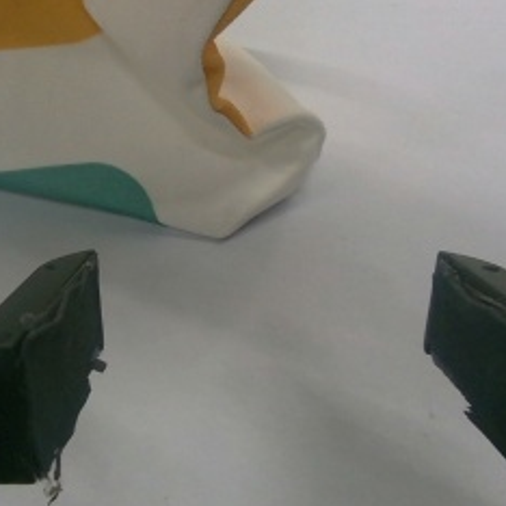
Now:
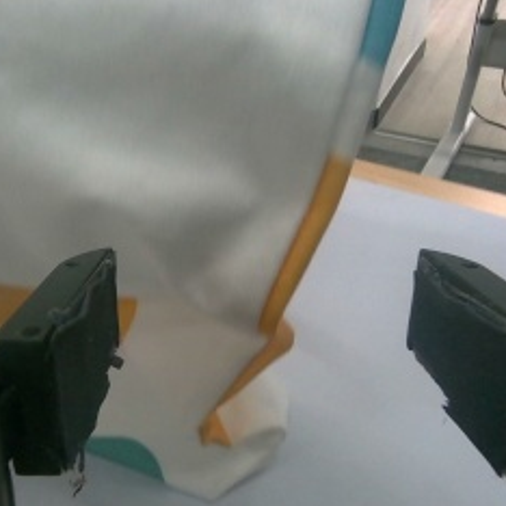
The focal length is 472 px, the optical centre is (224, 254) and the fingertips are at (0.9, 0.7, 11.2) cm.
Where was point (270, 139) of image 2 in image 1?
out of view
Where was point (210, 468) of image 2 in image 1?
[219, 192]
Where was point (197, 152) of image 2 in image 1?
out of view
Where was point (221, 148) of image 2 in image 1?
out of view
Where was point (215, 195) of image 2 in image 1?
out of view
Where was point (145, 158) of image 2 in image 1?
out of view
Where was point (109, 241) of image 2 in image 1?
out of view
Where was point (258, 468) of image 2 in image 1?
[286, 192]
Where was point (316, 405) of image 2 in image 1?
[351, 139]
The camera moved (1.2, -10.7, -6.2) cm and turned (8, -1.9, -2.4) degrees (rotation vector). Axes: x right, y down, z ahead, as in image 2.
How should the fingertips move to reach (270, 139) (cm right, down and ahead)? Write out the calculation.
In image 1: out of view, so can't triangulate
Depth ~ 13.9 cm
Right of the camera = (x - centre x) * depth / focal length = (270 - 224) * 13.9 / 472 = 1.4 cm
Down from the camera = (y - centre y) * depth / focal length = (139 - 254) * 13.9 / 472 = -3.4 cm
From the fingertips = (right, down, depth) - fingertips = (1.4, -3.4, 13.9) - (0.9, 0.7, 11.2) = (0.5, -4.1, 2.7) cm
If I closed now, would that point be between the fingertips? no
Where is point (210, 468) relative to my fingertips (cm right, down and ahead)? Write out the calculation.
In image 1: (219, 192)
Lens distortion: small
Without the rotation = (219, 192) rotated by (-8, 1.9, 2.4) degrees = (236, 258)
Parallax in y = 258 - 468 = -210 px
Pixels from centre = 258 - 254 = 4 px
Depth = (focal length * move down - pixels from centre * move ahead) / parallax = (472 * (-10.7) - 4 * (-6.2)) / (-210) = (-5050.4 - (-24.8)) / (-210) = -5025.6 / (-210) = 23.9 cm
Right of the camera = (x - centre x) * depth / focal length = (210 - 224) * 23.9 / 472 = -0.7 cm
Down from the camera = (y - centre y) * depth / focal length = (468 - 254) * 23.9 / 472 = 10.8 cm
From the fingertips = (right, down, depth) - fingertips = (-0.7, 10.8, 23.9) - (0.9, 0.7, 11.2) = (-1.6, 10.1, 12.7) cm
If I closed now, would that point be between the fingertips? no
